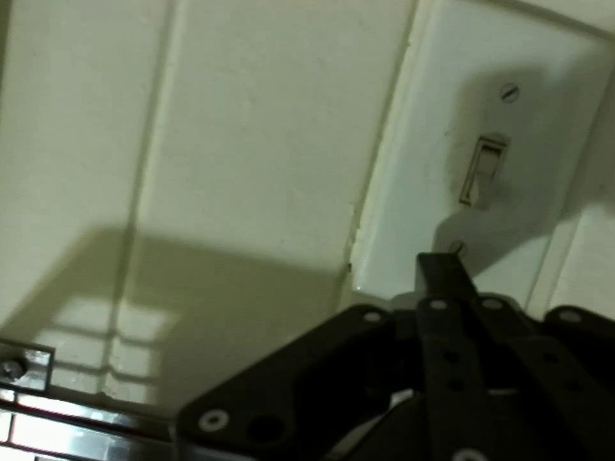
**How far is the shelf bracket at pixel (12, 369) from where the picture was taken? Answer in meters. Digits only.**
0.196

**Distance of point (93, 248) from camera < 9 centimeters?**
No.

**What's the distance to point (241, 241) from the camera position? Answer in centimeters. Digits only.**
18.5

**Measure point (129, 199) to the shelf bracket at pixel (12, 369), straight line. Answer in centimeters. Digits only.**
8.3

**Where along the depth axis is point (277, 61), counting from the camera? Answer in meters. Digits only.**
0.172

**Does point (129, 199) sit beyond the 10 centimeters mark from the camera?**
Yes.

